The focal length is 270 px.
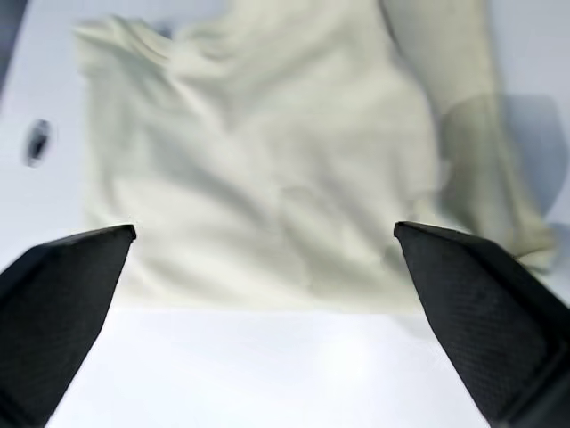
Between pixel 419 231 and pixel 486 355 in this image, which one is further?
pixel 419 231

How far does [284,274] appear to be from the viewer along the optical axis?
0.187m

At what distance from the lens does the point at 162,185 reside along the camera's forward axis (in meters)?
0.238

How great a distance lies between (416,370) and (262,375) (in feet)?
0.336

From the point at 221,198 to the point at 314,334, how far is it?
0.123 m

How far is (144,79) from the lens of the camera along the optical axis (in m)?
0.271

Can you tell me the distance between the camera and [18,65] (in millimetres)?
384

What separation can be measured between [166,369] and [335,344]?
5.75 inches

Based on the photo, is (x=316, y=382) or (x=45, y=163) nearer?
(x=316, y=382)

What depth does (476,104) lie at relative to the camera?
165 mm

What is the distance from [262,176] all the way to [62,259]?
152 mm

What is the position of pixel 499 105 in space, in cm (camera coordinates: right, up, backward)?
(12.7, 7.3, -16.0)

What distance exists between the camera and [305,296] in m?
0.182

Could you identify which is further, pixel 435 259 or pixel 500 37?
pixel 500 37

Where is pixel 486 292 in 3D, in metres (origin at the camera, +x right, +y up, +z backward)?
(0.043, -0.014, -0.058)

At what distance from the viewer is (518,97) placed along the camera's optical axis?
156 millimetres

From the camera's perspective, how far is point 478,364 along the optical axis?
61 mm

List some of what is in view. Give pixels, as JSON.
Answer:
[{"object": "T-shirt", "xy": [285, 179]}]
